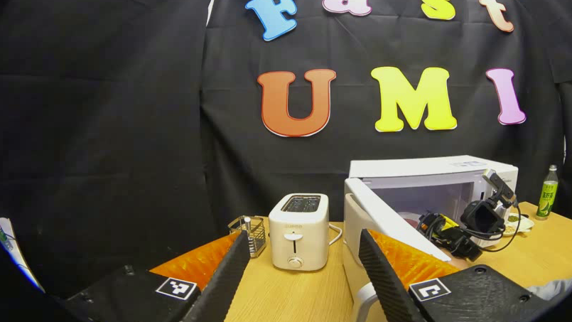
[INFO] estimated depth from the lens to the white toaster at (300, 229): 41.8 cm
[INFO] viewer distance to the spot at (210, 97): 81.6 cm
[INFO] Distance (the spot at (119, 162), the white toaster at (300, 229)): 57.1 cm
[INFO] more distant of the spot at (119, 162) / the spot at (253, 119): the spot at (253, 119)
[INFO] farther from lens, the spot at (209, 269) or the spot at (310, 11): the spot at (310, 11)
